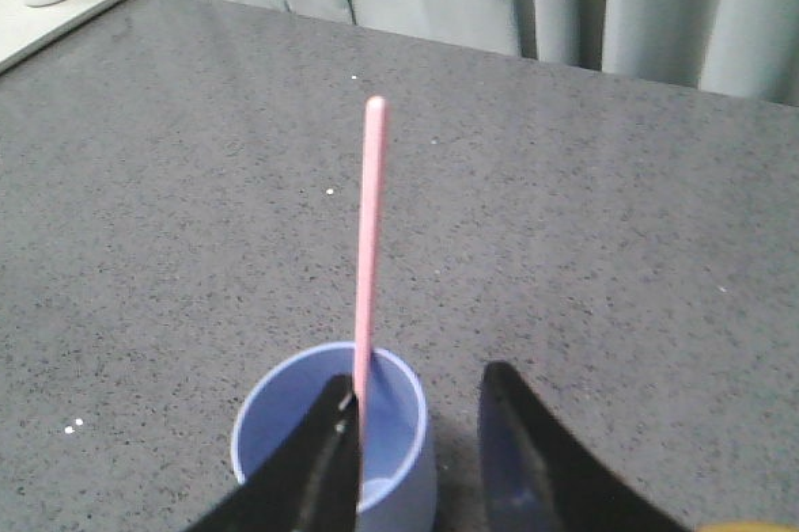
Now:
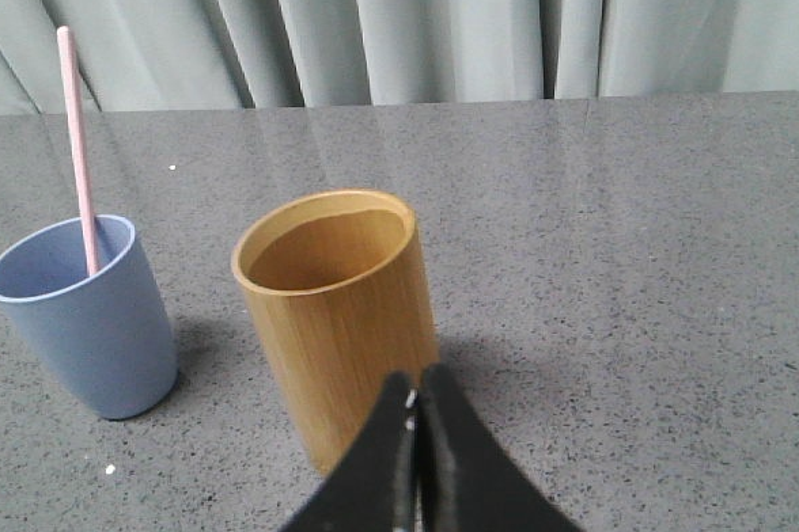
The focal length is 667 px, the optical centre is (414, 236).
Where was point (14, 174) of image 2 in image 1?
[260, 103]
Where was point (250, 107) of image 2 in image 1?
[529, 55]
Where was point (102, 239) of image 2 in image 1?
[376, 375]
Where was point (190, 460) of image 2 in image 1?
out of view
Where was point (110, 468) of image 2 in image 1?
out of view
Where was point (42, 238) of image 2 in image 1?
[306, 362]
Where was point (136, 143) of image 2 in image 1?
[393, 87]
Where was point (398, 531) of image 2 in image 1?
on the gripper
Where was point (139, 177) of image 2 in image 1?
[394, 146]
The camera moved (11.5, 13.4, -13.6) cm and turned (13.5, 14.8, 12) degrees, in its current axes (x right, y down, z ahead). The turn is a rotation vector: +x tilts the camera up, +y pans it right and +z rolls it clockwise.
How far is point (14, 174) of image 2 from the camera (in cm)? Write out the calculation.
Match in image 1: (260, 103)
Lens distortion: small
Without the rotation = (260, 103) rotated by (-13.5, -14.8, -12) degrees = (56, 313)
Shift in y = 313 - 174 = 139 px
Pixels from centre = 313 - 236 = 77 px
Depth = (focal length · move down - pixels from centre · move ahead) / shift = (667 · 13.4 - 77 · (-13.6)) / 139 = (8937.8 - (-1047.2)) / 139 = 9985 / 139 = 71.8 cm
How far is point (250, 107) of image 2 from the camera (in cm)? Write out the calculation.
Match in image 1: (529, 55)
Lens distortion: small
Without the rotation = (529, 55) rotated by (-13.5, -14.8, -12) degrees = (333, 215)
Shift in y = 215 - 107 = 108 px
Pixels from centre = 215 - 236 = -21 px
Depth = (focal length · move down - pixels from centre · move ahead) / shift = (667 · 13.4 - (-21) · (-13.6)) / 108 = (8937.8 - 285.6) / 108 = 8652.2 / 108 = 80.1 cm
